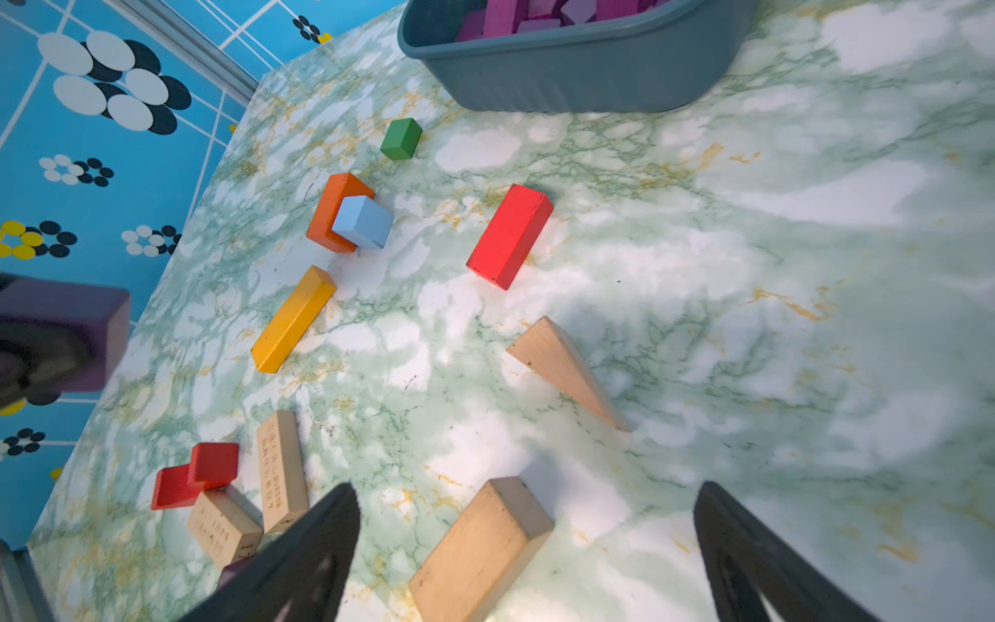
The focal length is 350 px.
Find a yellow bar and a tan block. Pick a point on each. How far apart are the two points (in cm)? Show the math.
Yellow bar: at (302, 307), depth ≈ 29.3 cm
Tan block: at (281, 467), depth ≈ 24.0 cm
Gap in the image plane ≈ 10.5 cm
Depth gap = 29.3 - 24.0 = 5.3 cm
Total distance = √(gap in the image plane² + depth gap²) = √(10.5² + 5.3²) = 11.8 cm
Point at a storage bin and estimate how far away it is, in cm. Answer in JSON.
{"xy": [648, 61], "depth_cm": 17.5}
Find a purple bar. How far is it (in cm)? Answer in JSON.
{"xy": [471, 24], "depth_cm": 28.7}
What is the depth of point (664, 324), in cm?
17.2
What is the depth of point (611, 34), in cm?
16.3
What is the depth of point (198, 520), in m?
0.262
